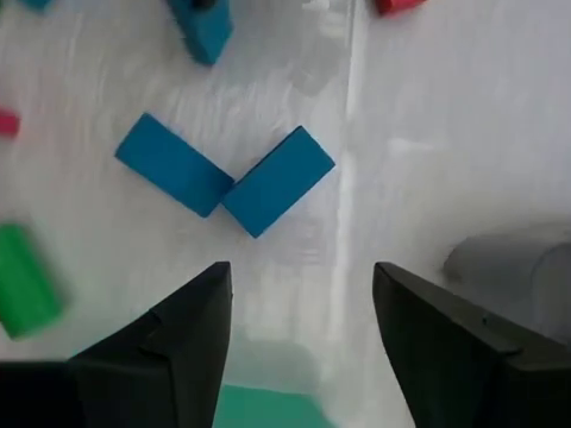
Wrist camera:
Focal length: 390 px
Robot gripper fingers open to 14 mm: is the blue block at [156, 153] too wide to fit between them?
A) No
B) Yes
B) Yes
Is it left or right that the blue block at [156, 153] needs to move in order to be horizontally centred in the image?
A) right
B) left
A) right
